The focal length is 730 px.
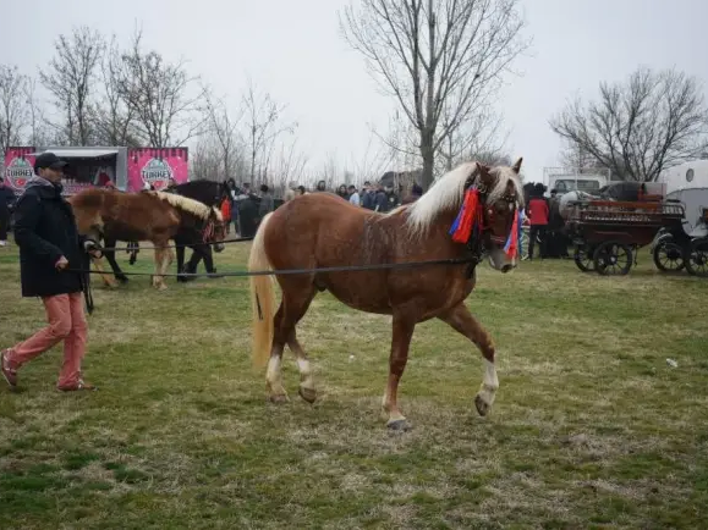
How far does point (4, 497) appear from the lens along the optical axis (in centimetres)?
407

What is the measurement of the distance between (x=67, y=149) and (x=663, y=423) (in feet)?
77.7

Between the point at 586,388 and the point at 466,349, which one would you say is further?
the point at 466,349

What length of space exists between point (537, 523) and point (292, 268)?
307 cm

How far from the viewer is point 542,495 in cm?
430

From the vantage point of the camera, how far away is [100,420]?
5523 millimetres

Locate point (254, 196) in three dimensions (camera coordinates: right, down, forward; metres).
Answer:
(-3.42, -2.38, 25.17)

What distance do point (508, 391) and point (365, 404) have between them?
1.39m

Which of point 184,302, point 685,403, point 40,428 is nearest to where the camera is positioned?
point 40,428

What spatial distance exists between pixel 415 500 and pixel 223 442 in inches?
61.8

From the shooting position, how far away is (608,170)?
42.4 m

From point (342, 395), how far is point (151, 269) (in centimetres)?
1079

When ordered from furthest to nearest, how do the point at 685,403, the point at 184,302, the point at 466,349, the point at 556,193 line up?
the point at 556,193 > the point at 184,302 > the point at 466,349 > the point at 685,403

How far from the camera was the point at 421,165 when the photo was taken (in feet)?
77.9

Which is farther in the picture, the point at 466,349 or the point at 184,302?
the point at 184,302

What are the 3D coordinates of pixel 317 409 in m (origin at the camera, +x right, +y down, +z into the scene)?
(-0.30, 1.19, 6.01)

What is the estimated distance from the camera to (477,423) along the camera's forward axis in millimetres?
5676

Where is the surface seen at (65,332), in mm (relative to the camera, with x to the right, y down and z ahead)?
(-2455, 577, 6180)

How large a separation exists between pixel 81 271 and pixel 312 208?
6.55 feet

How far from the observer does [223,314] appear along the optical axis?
10614 millimetres

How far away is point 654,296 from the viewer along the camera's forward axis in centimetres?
1316

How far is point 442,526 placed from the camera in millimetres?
3832
